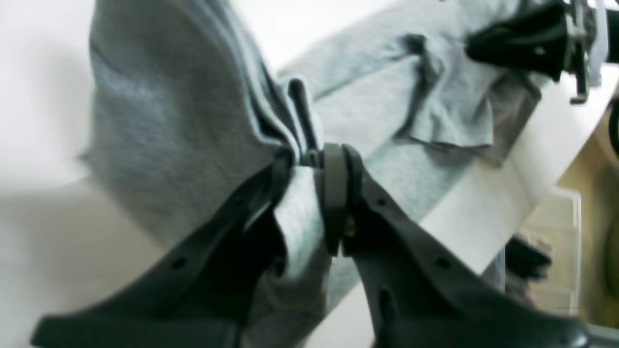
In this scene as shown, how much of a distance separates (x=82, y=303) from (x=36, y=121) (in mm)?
134

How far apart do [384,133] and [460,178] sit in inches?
4.11

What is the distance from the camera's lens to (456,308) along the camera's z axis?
49 mm

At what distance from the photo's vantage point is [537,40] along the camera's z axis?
0.26 metres

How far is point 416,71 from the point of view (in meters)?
0.26

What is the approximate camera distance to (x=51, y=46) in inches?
7.73

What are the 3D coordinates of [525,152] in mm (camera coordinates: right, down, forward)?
(259, -31, 321)

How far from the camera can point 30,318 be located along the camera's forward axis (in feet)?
0.56

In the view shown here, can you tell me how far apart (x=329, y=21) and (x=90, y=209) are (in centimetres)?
25.2

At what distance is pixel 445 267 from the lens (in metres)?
0.06

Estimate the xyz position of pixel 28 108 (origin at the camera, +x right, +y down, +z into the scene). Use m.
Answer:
(-0.209, -0.050, 0.187)

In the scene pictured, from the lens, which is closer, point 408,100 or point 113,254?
point 113,254

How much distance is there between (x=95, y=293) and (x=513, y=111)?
1.409 ft

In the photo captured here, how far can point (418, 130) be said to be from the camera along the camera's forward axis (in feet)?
0.82

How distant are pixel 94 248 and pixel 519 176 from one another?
1.381ft

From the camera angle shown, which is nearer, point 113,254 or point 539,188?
point 113,254

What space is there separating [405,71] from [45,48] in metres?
0.30

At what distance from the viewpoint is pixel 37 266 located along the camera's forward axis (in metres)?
0.17

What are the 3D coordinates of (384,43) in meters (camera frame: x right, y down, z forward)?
(0.069, -0.131, 0.257)

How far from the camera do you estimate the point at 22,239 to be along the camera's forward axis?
17.4cm

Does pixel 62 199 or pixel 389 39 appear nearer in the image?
pixel 62 199
